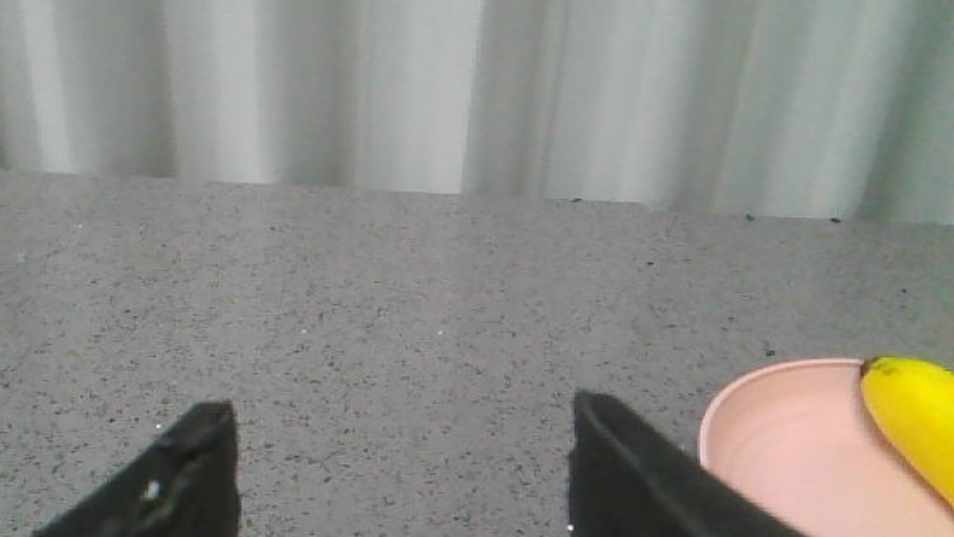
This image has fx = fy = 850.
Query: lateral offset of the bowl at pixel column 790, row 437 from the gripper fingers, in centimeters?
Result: Best guess: 18.3 centimeters right.
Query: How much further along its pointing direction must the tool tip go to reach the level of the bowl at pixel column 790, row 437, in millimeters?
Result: That'd be 243 millimeters.
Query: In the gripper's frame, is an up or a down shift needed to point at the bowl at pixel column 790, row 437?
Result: Move down.
